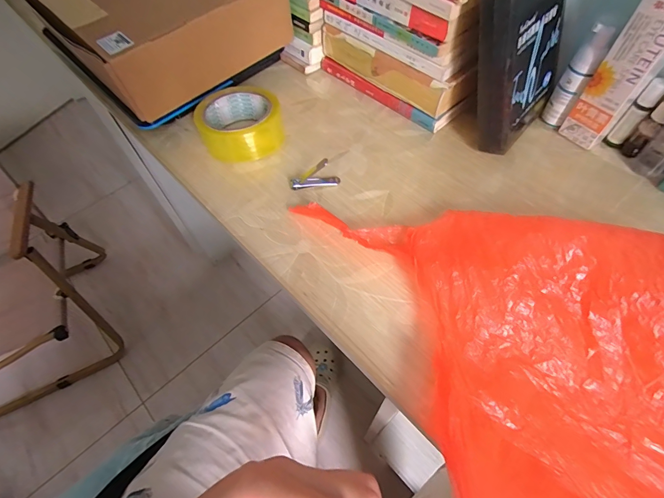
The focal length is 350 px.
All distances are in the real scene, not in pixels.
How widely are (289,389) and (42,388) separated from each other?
2.938 feet

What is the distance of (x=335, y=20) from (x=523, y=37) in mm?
253

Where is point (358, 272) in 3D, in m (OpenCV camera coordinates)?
(0.028, 0.024, 0.366)

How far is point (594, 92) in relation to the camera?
15.81 inches

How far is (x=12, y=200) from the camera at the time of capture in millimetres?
877

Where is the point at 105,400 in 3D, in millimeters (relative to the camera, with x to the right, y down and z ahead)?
(-769, 518, 1207)

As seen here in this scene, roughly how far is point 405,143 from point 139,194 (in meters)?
1.322

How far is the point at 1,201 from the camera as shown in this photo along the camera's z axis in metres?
0.887

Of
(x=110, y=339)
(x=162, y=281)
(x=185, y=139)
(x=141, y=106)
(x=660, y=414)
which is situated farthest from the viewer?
(x=162, y=281)

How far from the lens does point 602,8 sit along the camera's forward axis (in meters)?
0.405

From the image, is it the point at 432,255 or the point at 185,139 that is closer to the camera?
the point at 432,255

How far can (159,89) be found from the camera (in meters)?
0.440

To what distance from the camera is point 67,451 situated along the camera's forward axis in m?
1.169

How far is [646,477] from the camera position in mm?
263

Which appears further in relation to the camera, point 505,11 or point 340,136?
point 340,136

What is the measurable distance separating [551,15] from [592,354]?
352 mm

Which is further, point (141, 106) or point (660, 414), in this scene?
point (141, 106)

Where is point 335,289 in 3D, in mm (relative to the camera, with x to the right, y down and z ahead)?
(4, 40, 357)

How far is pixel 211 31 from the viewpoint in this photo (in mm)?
434

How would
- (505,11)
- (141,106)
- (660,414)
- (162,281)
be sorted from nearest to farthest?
(660,414)
(505,11)
(141,106)
(162,281)

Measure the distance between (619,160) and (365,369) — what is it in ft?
1.347

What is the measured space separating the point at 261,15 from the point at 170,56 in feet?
0.442

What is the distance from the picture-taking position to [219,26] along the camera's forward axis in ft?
1.437
